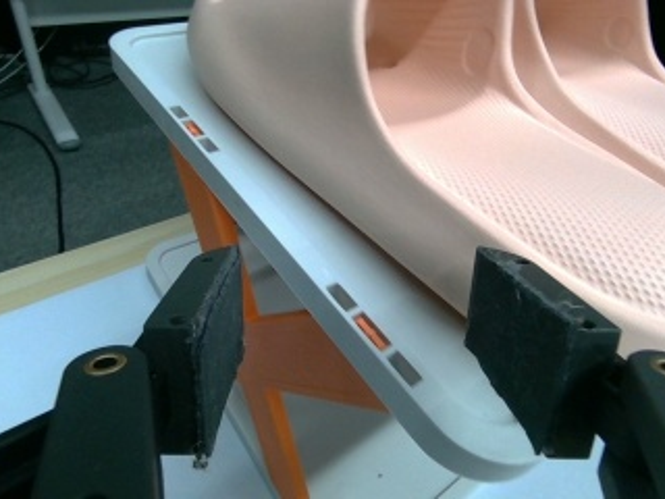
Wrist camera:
the point at <19, 96> observed depth	162.3 centimetres
the point at <472, 73> vs the point at <657, 80> farther	the point at <657, 80>
the point at <574, 186> vs the point at <300, 211> closest	the point at <574, 186>
the point at <300, 211> → the point at <657, 80> length	19.5 centimetres
camera depth of the point at <397, 190>	12.9 centimetres
direct distance the point at <75, 80>–the point at <574, 186>	208.6 centimetres
direct distance the point at <472, 73>–the point at <19, 96>	195.0 centimetres
the point at <75, 80> camera depth	177.3 centimetres
